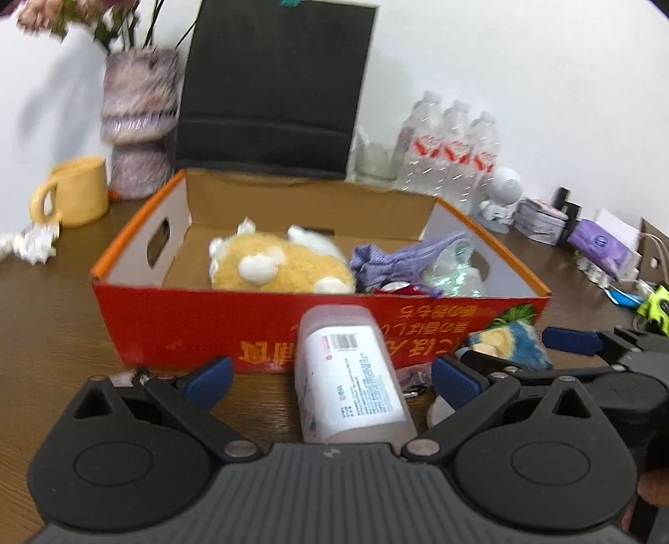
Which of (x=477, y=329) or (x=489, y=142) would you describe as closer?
(x=477, y=329)

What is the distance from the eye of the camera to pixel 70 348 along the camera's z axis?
172 millimetres

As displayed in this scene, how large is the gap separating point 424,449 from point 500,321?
0.187 meters

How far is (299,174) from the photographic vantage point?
43.5 centimetres

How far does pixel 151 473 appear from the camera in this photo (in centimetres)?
4.5

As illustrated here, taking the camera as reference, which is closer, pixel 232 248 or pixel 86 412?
pixel 86 412

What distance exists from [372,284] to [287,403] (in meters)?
0.116

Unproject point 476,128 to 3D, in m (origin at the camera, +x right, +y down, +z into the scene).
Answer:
(0.276, -0.295, 0.504)

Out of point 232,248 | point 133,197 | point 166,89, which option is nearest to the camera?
point 232,248

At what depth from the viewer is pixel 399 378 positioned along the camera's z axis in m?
0.208

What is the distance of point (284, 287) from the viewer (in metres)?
0.196

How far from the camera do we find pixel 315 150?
0.418 metres

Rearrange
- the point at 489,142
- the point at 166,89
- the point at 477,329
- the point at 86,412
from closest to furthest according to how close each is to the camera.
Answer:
the point at 86,412, the point at 477,329, the point at 166,89, the point at 489,142

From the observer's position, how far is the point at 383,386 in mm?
128

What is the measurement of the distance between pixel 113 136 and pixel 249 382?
1.365 ft

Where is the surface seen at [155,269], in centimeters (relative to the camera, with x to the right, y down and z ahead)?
(-15.1, -1.1, 23.4)

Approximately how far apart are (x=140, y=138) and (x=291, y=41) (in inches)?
10.03

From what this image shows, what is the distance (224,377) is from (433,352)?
152mm

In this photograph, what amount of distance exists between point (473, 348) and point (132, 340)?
0.222 meters

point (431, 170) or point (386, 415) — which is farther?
point (431, 170)

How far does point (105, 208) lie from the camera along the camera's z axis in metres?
0.358

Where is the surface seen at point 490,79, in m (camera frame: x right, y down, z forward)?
(0.313, -0.403, 0.468)

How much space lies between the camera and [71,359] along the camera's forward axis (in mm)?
165
